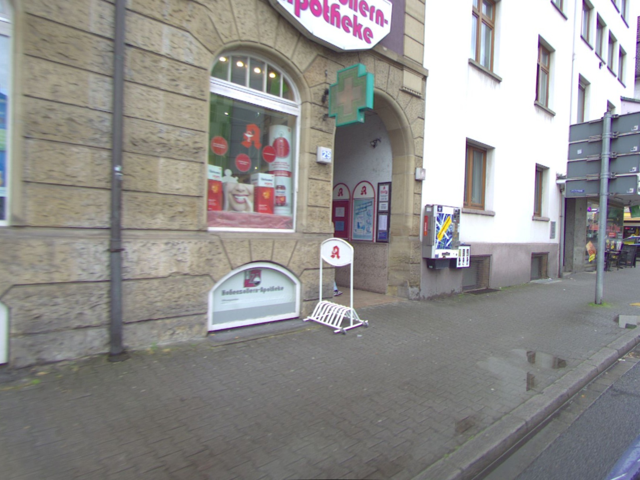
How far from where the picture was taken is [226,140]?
17.6 feet

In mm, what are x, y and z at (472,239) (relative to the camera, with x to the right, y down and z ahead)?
(3606, -21, 9246)

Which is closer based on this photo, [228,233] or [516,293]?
[228,233]

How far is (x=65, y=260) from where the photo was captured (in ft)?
13.3

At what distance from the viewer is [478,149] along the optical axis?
9.95 metres

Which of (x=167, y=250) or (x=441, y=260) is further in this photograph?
(x=441, y=260)

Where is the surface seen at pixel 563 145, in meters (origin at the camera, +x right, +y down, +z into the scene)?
(8.08, -3.03, 12.83)

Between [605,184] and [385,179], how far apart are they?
191 inches

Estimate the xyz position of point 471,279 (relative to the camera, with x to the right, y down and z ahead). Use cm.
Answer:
(369, 92, 956)

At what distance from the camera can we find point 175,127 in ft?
15.5

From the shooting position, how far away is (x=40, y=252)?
153 inches

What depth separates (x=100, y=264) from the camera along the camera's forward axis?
13.8 feet

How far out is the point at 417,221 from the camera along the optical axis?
778 cm

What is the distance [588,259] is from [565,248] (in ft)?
9.46

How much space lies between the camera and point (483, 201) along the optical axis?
1003 cm

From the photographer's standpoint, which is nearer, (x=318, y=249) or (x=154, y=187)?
(x=154, y=187)

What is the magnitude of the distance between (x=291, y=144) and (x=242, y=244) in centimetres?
190

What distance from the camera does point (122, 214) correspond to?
166 inches

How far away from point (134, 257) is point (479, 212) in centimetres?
774

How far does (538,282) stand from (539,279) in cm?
44

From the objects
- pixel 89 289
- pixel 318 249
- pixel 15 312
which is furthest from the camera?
pixel 318 249

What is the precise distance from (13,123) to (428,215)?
6447 millimetres

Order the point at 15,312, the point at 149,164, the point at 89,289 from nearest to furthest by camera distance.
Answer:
1. the point at 15,312
2. the point at 89,289
3. the point at 149,164
